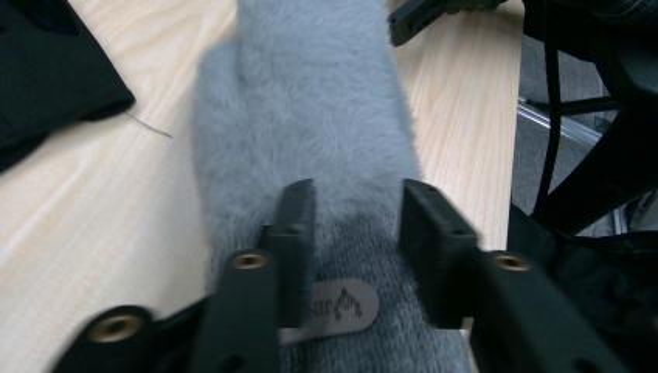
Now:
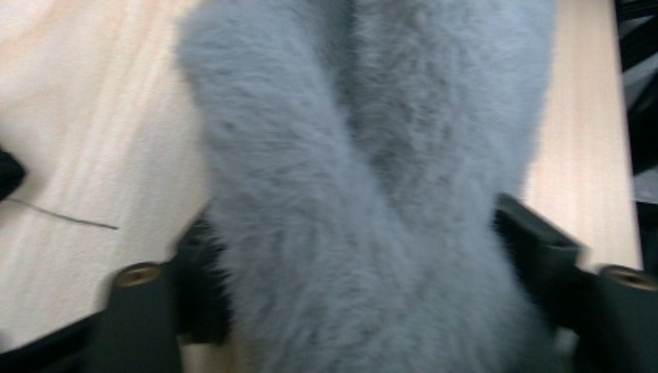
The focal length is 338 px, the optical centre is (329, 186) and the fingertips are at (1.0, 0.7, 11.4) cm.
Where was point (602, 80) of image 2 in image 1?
[500, 109]
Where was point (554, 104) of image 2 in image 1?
[462, 118]
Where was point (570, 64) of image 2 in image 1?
[478, 97]
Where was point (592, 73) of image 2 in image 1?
[494, 104]
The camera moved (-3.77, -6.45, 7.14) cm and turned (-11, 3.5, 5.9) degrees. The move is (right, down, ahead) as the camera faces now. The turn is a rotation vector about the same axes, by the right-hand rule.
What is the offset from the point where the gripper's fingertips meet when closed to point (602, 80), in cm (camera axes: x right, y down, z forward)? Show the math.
In image 1: (500, 109)
Lens distortion: small
Without the rotation = (500, 109) rotated by (11, -3.5, -5.9) degrees = (473, 23)
Disparity in x = 473 - 602 = -129 px
Pixels from centre = 473 - 329 = 144 px
Depth = (focal length * move right - pixels from centre * move ahead) / disparity = (338 * (-3.77) - 144 * 7.14) / (-129) = (-1274.26 - 1028.16) / (-129) = -2302.42 / (-129) = 17.8 cm
Right of the camera ≈ 14.6 cm
Down from the camera ≈ -5.7 cm
From the fingertips = (right, down, depth) - fingertips = (14.6, -5.7, 17.8) - (1.0, 0.7, 11.4) = (13.6, -6.4, 6.4) cm
Between the fingers? no
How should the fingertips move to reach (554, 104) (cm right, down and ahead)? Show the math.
In image 1: (462, 118)
Lens distortion: small
Without the rotation = (462, 118) rotated by (11, -3.5, -5.9) degrees = (435, 36)
Disparity in x = 435 - 554 = -119 px
Pixels from centre = 435 - 329 = 106 px
Depth = (focal length * move right - pixels from centre * move ahead) / disparity = (338 * (-3.77) - 106 * 7.14) / (-119) = (-1274.26 - 756.84) / (-119) = -2031.1 / (-119) = 17.1 cm
Right of the camera = (x - centre x) * depth / focal length = (554 - 329) * 17.1 / 338 = 11.4 cm
Down from the camera = (y - centre y) * depth / focal length = (104 - 186) * 17.1 / 338 = -4.1 cm
From the fingertips = (right, down, depth) - fingertips = (11.4, -4.1, 17.1) - (1.0, 0.7, 11.4) = (10.4, -4.8, 5.7) cm
Between the fingers? no
